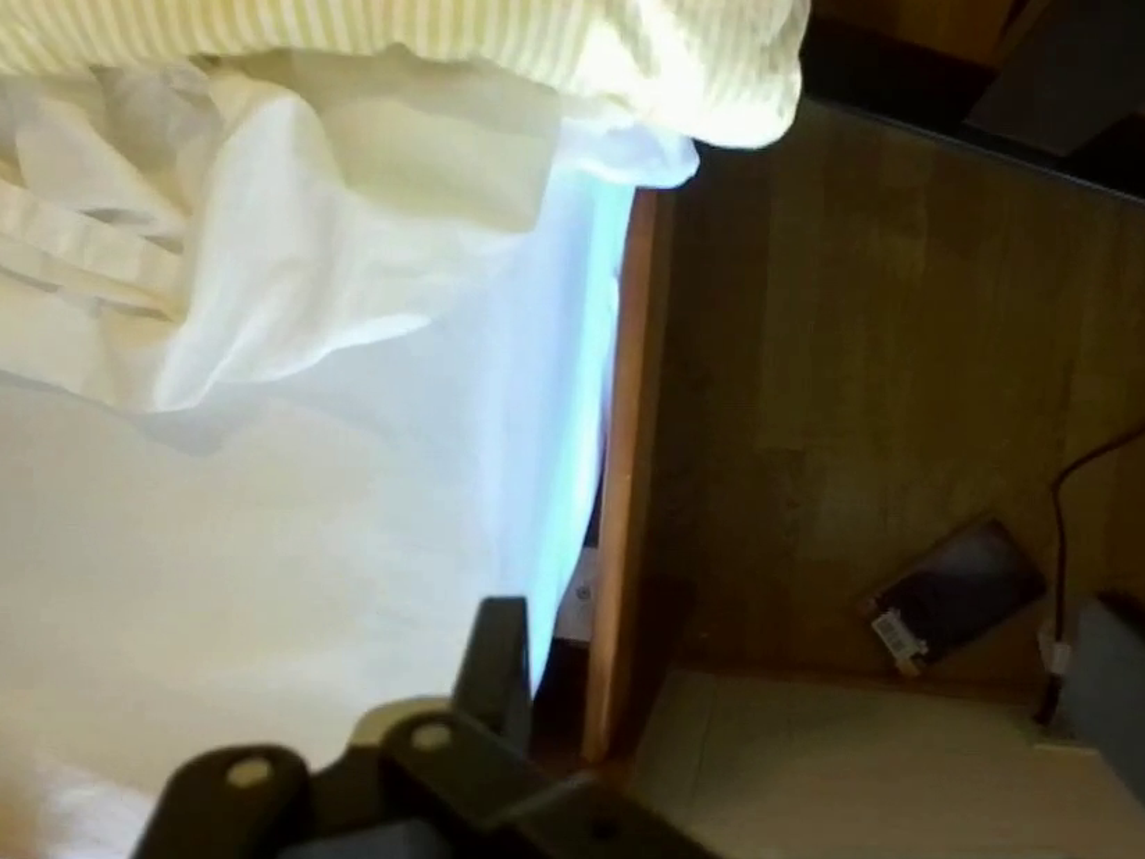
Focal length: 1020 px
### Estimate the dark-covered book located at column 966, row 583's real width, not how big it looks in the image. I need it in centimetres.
11.7 centimetres.

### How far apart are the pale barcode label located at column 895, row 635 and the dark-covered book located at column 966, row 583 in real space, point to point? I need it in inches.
4.0 inches.

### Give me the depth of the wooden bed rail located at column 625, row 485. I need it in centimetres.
66.4 centimetres.

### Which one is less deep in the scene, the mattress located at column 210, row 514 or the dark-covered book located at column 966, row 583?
The mattress.

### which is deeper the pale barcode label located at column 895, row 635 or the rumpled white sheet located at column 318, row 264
The pale barcode label.

